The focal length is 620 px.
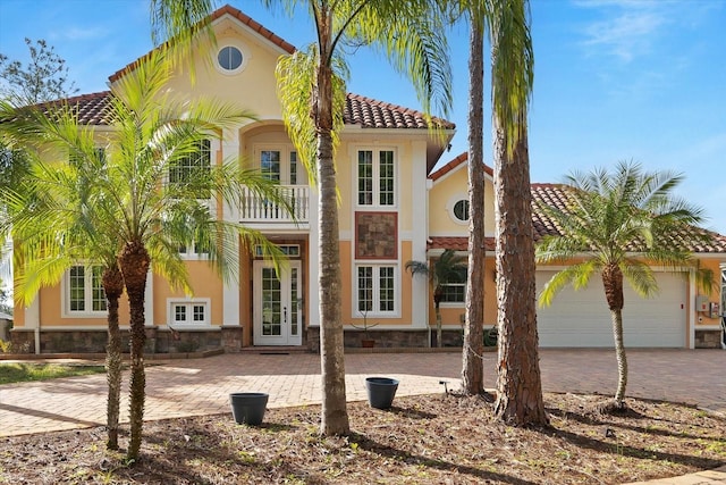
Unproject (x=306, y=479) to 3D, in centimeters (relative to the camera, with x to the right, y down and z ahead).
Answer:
(-57, 242, 629)

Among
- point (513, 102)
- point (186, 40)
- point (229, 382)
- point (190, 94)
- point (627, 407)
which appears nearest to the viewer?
point (513, 102)

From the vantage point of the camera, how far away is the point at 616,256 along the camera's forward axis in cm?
955

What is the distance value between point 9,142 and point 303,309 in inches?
506

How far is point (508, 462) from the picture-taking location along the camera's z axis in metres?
6.93

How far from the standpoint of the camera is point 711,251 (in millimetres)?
19125

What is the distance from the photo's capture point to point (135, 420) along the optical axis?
6594 mm

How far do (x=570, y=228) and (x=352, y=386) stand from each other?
16.1ft

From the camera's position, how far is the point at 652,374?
13.8 meters

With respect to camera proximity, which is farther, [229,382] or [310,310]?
[310,310]

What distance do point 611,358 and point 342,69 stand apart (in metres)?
11.5

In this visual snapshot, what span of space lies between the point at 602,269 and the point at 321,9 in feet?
19.1

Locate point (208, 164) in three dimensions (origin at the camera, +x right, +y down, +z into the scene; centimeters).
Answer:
(-193, -98, 770)

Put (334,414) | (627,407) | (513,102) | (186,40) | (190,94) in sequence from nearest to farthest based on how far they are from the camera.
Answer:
(513,102), (186,40), (334,414), (627,407), (190,94)

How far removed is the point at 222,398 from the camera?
10.5 metres

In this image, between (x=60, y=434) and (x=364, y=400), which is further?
(x=364, y=400)

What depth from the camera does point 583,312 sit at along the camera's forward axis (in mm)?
19484

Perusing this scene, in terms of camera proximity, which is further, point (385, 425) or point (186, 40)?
point (385, 425)

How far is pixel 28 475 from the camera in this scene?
20.4ft

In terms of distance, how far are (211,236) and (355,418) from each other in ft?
11.6

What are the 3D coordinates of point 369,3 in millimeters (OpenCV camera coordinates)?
(76, -2891, 7492)

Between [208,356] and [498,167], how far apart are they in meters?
11.0

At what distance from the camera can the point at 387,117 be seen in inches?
721
